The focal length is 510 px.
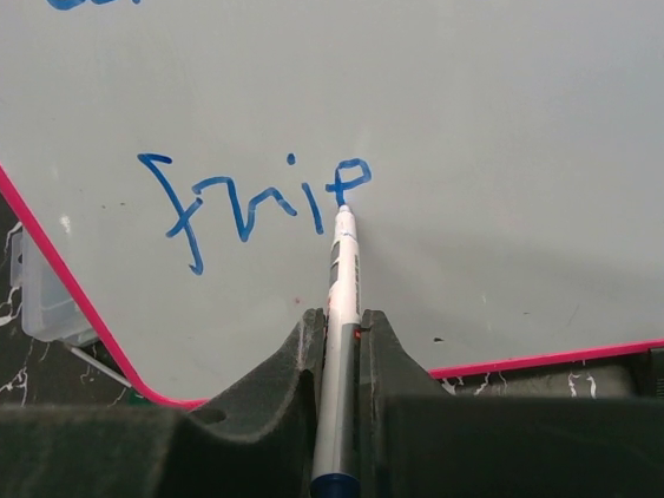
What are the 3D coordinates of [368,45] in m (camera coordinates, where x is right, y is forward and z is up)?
(0.013, 0.173, 0.069)

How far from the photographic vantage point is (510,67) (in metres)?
0.172

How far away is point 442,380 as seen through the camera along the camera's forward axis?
26.7cm

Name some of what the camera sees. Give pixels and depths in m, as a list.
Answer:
- whiteboard (579, 150): 0.184 m

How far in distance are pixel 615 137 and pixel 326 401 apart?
152mm

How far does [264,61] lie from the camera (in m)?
0.180

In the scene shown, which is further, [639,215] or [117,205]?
[117,205]

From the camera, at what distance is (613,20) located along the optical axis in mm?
161

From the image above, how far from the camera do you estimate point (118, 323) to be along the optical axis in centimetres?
24.7

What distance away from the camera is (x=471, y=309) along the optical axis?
227 millimetres

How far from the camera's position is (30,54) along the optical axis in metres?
0.186

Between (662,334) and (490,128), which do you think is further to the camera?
(662,334)

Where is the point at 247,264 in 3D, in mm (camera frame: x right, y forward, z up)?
(-36, 225, -7)

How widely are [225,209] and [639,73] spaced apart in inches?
6.34

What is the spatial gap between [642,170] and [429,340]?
11.6 cm

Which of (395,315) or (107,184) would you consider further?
(395,315)

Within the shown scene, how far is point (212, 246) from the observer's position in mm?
222

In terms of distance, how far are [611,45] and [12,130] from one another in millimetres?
217
